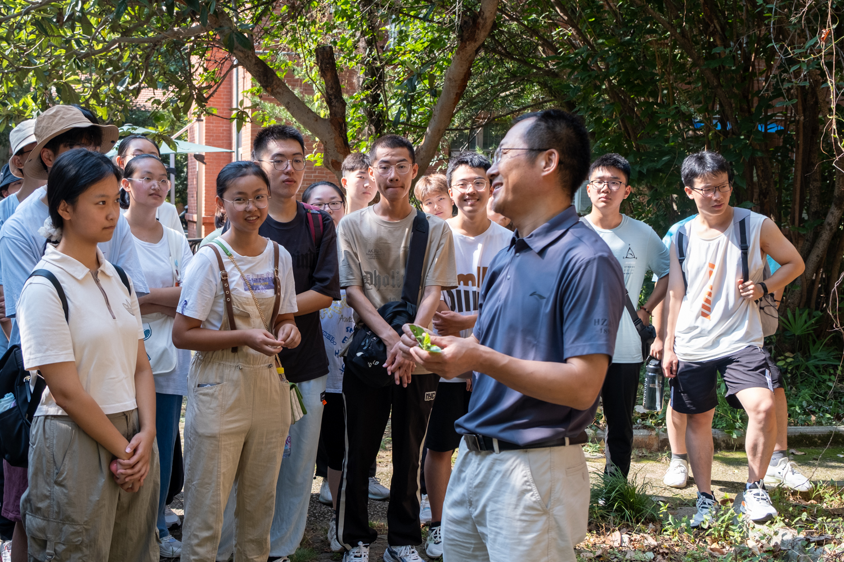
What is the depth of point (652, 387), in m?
4.805
